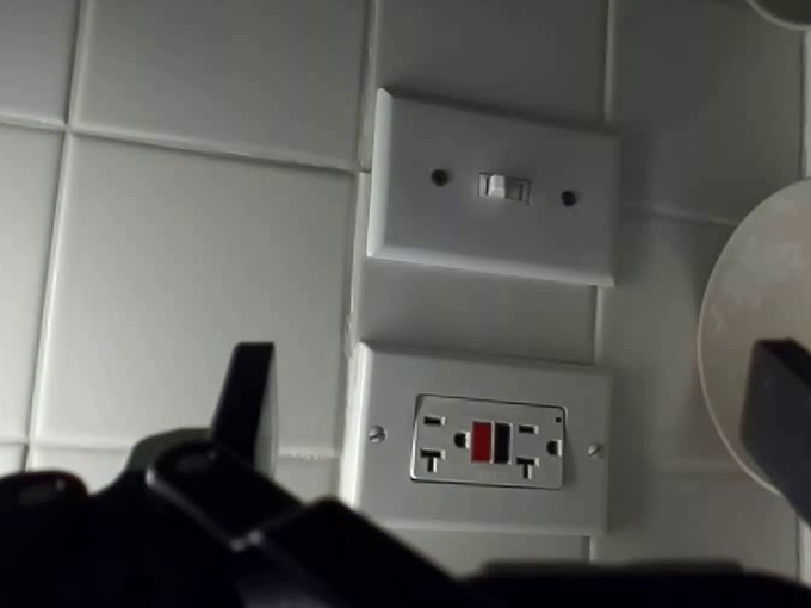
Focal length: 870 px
Query: In a smallest-to-largest lineup, would putting the white switch plate at (539, 237) before the outlet plate at (486, 442) be a mistake?
Result: yes
Query: Would turning the camera left reduce the error in centring the white switch plate at (539, 237)?
Result: no
